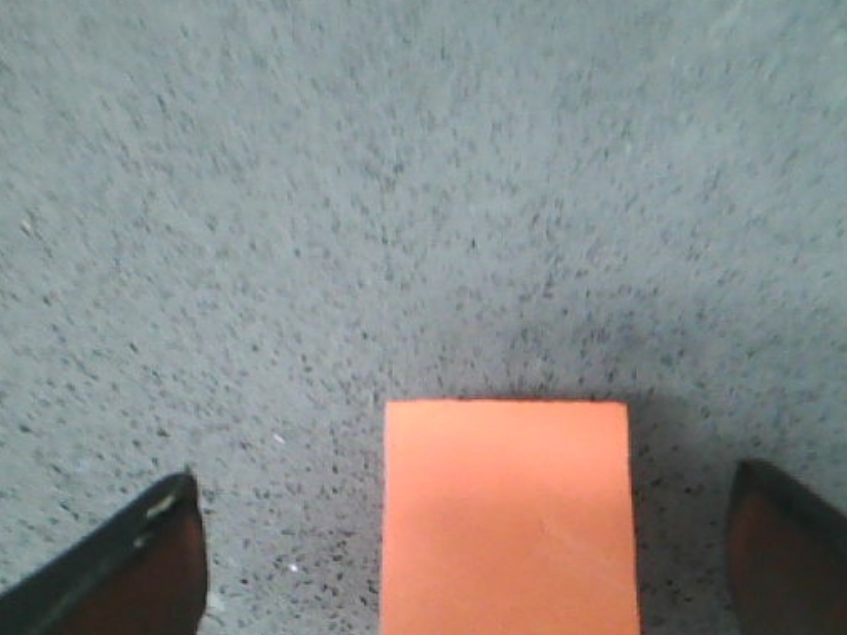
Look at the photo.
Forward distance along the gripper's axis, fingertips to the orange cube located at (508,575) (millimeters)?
56 millimeters ahead.
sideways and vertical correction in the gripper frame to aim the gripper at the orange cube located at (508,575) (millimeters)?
You'd move 7 millimeters to the right and 52 millimeters down.
